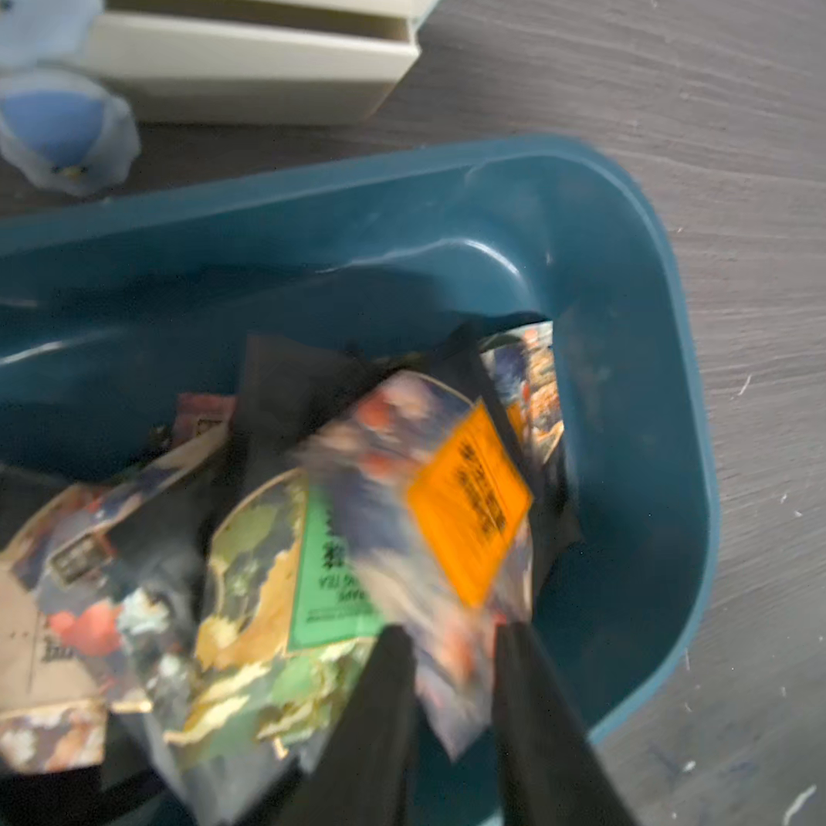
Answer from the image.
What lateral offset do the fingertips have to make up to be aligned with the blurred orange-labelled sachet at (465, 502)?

6 mm right.

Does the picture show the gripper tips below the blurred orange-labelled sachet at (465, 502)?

Yes.

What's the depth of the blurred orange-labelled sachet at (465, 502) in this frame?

Approximately 139 mm.

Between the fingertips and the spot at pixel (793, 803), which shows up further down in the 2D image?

The spot at pixel (793, 803).

